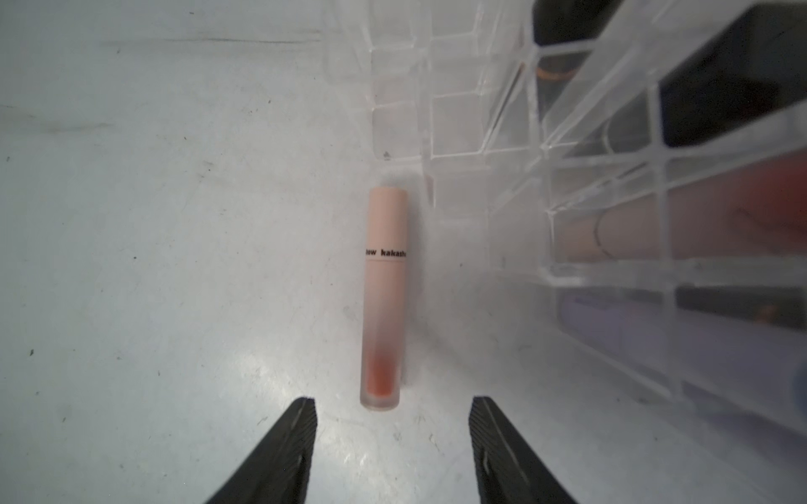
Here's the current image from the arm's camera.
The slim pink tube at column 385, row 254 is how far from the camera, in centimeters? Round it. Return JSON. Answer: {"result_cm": 12}
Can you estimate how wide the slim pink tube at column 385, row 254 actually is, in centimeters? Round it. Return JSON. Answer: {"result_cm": 2}
